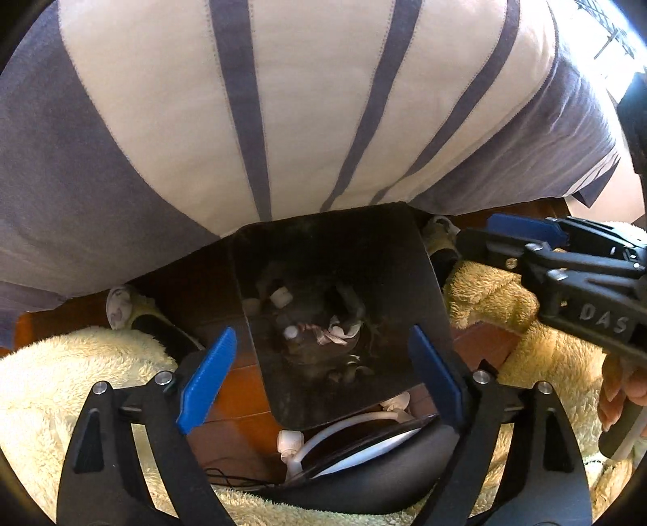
Operator: Estimate how far from the lens the glossy black liner @ (x=344, y=259) is.
Options: 0.234 m | 0.111 m | 0.161 m
Robot: 0.234 m
Operator: As seen in the photo, which lies farther from the camera: the floor @ (x=239, y=389) or the spot at pixel (x=526, y=299)?
Options: the spot at pixel (x=526, y=299) | the floor @ (x=239, y=389)
Robot: the floor @ (x=239, y=389)
Operator: How far from the camera would you say the spot at pixel (x=358, y=93) is?
Options: 0.257 m | 0.080 m | 0.045 m | 0.144 m
Robot: 0.080 m
